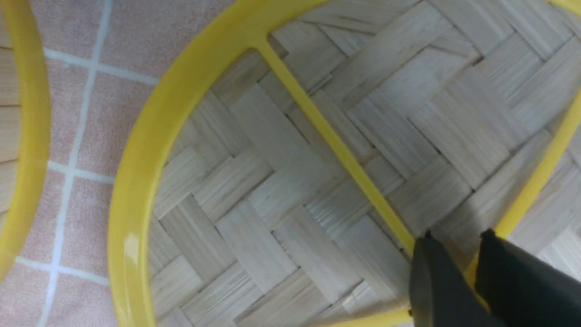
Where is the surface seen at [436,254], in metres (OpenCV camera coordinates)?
(0.038, 0.023, 0.109)

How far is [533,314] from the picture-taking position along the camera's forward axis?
92 mm

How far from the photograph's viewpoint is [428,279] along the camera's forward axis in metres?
0.10

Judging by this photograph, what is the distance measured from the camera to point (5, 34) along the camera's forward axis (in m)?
0.14

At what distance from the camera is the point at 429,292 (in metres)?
0.10

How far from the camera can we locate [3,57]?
138 mm

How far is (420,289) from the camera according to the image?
10.7 cm

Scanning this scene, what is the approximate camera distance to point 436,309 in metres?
0.09

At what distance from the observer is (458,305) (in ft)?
0.29

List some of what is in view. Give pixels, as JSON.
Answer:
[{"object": "lid", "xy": [272, 181]}]
